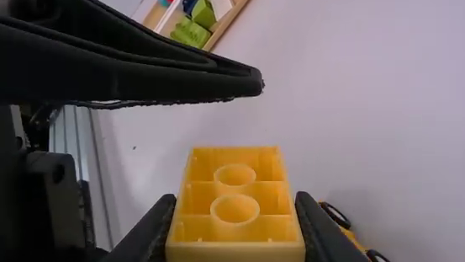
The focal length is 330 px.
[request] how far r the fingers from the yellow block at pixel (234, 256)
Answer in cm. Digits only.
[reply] 2.0
